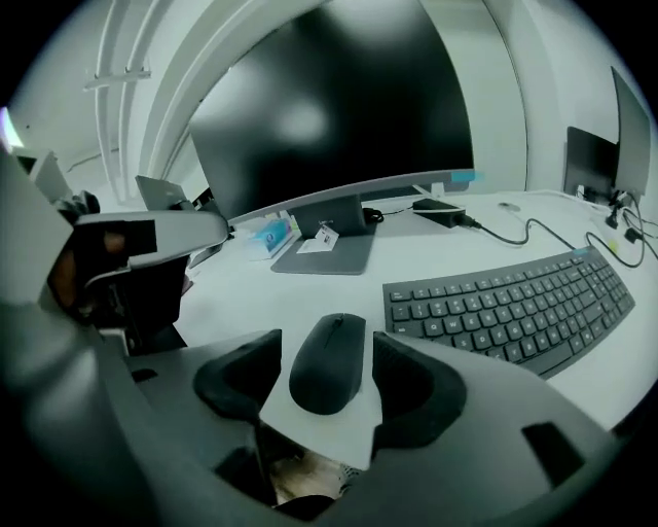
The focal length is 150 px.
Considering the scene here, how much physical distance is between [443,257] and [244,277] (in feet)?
1.373

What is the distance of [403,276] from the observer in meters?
0.213

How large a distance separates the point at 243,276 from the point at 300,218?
20.5 cm

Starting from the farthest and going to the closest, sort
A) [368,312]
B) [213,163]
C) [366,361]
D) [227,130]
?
[213,163], [227,130], [368,312], [366,361]

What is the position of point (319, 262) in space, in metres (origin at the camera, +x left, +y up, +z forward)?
(0.019, -0.008, 0.295)

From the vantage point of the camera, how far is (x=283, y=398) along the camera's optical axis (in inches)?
4.86

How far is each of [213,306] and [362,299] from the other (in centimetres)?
32.0

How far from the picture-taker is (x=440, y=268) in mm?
200

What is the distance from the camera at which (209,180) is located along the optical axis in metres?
0.315

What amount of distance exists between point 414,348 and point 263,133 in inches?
12.95

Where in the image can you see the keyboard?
[515, 304]

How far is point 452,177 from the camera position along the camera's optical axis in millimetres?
155

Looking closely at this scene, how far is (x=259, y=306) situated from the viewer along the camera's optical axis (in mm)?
252

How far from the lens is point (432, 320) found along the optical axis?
126mm

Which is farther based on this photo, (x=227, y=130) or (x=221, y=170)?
(x=221, y=170)

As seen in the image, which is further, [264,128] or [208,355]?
[264,128]

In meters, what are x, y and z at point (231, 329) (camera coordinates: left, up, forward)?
(0.163, -0.119, 0.222)

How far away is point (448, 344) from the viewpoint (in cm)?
10.5
